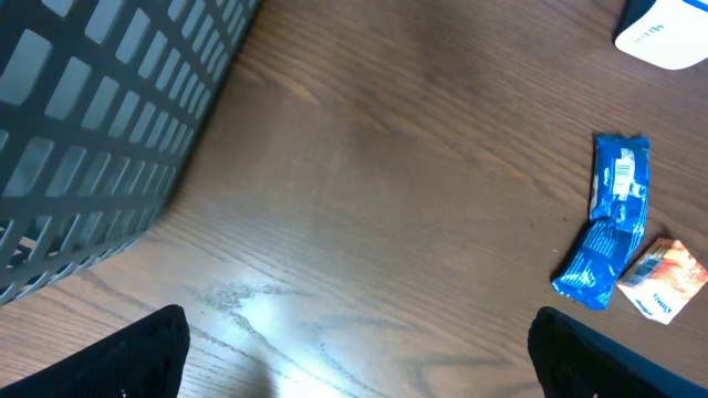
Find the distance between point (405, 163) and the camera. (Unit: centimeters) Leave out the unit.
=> 37.4
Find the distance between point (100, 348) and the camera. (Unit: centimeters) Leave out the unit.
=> 7.1
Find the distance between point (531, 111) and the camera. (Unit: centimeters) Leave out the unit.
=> 38.7
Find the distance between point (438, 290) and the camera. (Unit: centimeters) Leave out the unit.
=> 37.5
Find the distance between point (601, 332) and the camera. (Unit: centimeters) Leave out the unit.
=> 39.1
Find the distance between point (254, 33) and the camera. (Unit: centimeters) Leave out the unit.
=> 36.2
